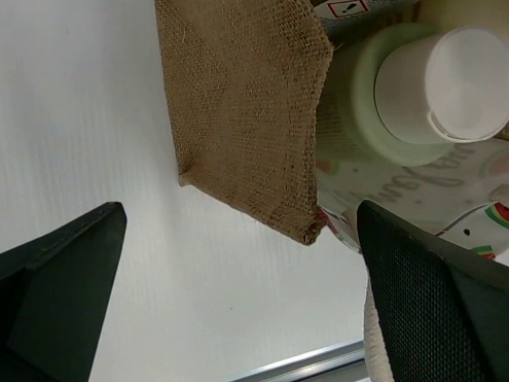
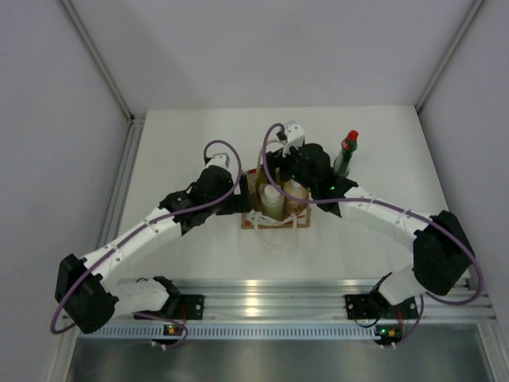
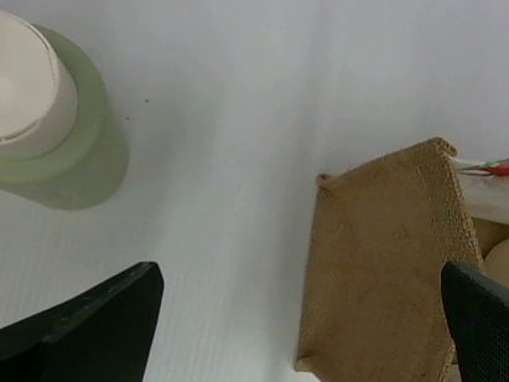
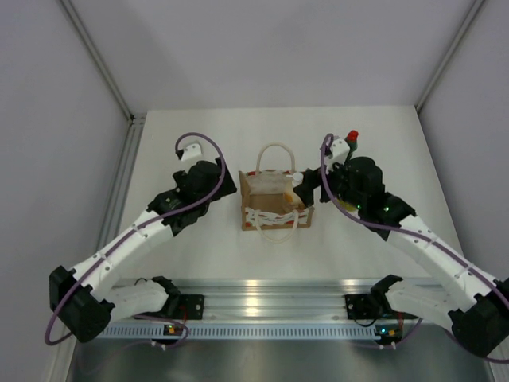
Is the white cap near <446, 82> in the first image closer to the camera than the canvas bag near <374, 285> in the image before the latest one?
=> Yes
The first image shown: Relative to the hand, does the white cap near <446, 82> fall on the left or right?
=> Right
